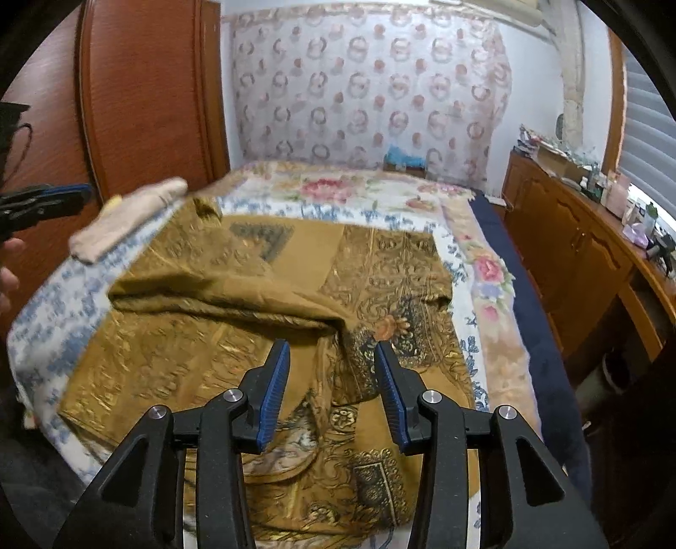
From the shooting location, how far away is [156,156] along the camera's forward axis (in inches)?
34.41

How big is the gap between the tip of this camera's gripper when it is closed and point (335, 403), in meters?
0.062

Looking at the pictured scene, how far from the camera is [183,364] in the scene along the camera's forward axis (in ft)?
0.541

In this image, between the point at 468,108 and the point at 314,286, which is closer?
the point at 314,286

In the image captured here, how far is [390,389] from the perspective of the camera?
0.276 feet

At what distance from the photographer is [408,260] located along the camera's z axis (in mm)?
280

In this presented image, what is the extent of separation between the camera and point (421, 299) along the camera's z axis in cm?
22.7

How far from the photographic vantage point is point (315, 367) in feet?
0.595

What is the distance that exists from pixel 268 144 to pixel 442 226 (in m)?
2.117

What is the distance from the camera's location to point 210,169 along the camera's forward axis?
1.286m

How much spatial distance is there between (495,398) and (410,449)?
49.5cm

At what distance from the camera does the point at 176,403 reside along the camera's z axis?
13.9 cm

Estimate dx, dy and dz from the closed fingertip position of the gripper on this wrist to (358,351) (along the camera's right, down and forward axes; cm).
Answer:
(1.8, 1.2, 4.7)

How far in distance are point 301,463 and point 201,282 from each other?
0.565 feet

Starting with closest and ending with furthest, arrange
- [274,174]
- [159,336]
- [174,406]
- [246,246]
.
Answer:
[174,406] < [159,336] < [246,246] < [274,174]

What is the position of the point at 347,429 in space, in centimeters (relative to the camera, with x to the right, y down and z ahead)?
(1.0, 9.8, 15.2)

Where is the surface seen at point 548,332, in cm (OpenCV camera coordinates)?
(60.3, 14.5, 52.6)

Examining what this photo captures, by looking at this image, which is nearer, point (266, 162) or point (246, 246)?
point (246, 246)

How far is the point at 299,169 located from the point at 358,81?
960 millimetres

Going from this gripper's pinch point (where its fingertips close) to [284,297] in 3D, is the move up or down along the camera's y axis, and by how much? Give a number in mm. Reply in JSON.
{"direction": "up", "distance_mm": 24}

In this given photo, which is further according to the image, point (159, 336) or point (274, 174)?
point (274, 174)

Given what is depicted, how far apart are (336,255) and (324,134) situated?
1963 mm

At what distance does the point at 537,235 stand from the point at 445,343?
5.268ft

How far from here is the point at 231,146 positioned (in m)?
2.053

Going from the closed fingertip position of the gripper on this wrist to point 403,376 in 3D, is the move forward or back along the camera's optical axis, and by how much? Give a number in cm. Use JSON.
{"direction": "back", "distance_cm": 4.2}

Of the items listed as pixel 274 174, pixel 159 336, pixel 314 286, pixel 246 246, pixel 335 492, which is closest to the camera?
pixel 335 492

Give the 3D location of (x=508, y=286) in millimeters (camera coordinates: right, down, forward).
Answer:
(545, 19, 667)
